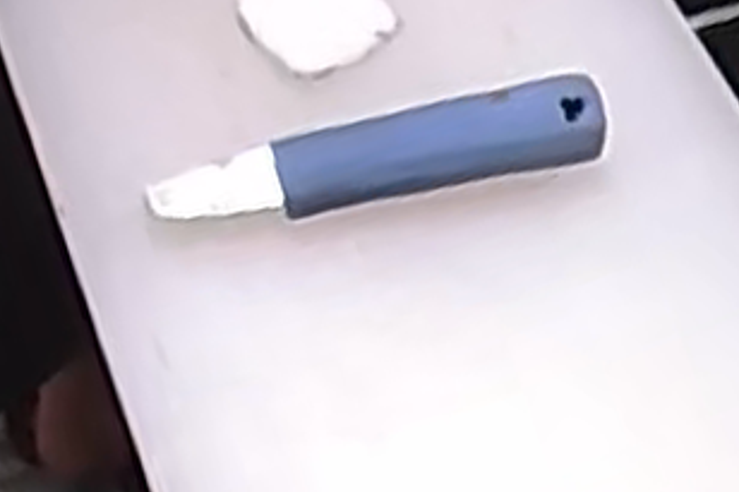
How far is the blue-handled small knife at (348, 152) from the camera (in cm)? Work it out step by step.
Opposite edges: (145, 201), (607, 114)
Real size parallel to the image plane ≈ 16.1 cm
Size in the image = √((607 - 145)² + (201 - 114)²) = 470 px
Focal length ≈ 1680 px
Depth = focal length × real size / size in the image = 1680 × 16.1 / 470 = 57.5 cm
